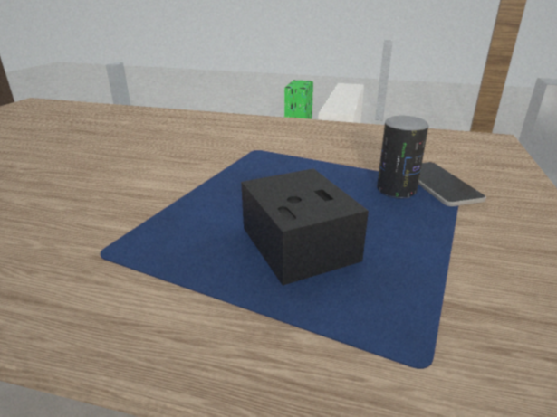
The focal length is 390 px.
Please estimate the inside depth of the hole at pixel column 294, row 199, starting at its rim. ~4 millimetres
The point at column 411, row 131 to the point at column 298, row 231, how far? ~270 millimetres
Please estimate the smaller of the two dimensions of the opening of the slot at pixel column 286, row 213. ~12 millimetres
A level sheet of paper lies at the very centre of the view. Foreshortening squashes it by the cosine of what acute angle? ~61°
